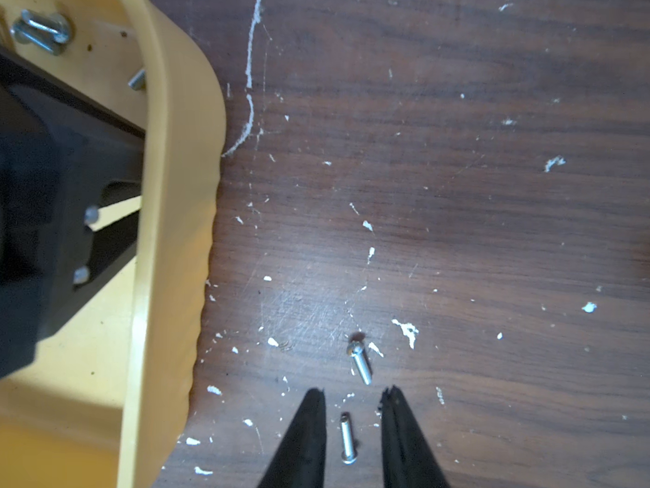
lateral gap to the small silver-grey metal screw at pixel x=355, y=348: Right 0.3 cm
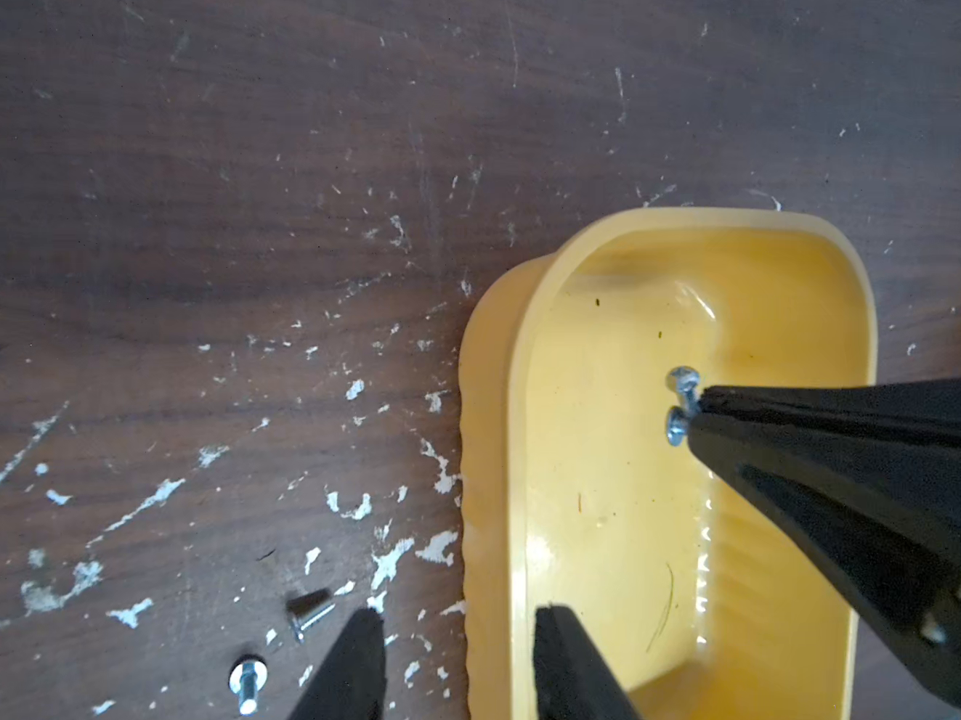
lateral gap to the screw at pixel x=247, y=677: Left 7.2 cm
